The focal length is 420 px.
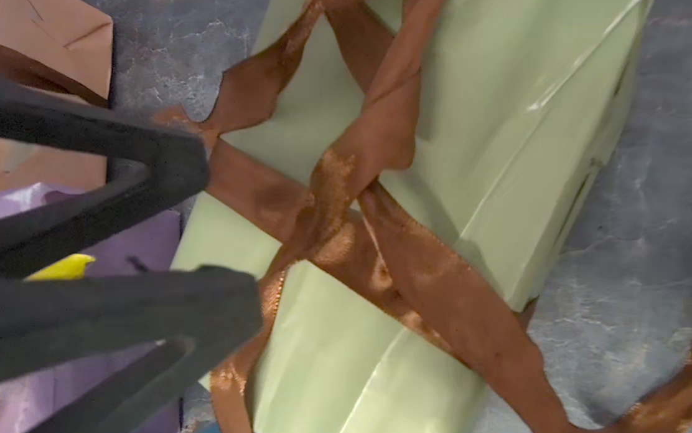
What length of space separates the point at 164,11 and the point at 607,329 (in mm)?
319

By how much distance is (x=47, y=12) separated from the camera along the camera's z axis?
0.297 meters

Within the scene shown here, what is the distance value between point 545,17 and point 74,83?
0.961 feet

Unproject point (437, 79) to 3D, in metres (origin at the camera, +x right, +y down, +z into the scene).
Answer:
(0.029, -0.039, 0.131)

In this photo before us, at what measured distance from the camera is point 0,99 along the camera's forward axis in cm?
10.9

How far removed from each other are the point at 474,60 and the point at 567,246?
0.086 meters

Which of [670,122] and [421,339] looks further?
[670,122]

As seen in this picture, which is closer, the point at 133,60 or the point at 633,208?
the point at 633,208

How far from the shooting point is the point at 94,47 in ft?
1.042

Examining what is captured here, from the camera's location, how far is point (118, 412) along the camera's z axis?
0.263 feet

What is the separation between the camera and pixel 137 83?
317mm

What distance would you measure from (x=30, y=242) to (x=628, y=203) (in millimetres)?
194

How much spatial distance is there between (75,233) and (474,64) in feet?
0.390

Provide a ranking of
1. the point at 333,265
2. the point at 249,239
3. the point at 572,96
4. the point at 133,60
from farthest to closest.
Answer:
1. the point at 133,60
2. the point at 249,239
3. the point at 333,265
4. the point at 572,96

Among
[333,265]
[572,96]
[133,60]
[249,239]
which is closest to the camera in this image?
[572,96]

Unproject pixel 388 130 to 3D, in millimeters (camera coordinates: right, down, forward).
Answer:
(13, -23, 122)

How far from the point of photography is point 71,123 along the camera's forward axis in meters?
0.116

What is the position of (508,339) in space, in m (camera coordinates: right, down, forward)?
(0.046, 0.033, 0.111)

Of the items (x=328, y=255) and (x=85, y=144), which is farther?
(x=328, y=255)

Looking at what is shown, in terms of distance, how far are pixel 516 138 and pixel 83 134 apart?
0.370ft

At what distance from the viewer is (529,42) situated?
11.6 cm

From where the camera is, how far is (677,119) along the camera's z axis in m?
0.149

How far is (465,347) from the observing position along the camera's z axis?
4.46 inches
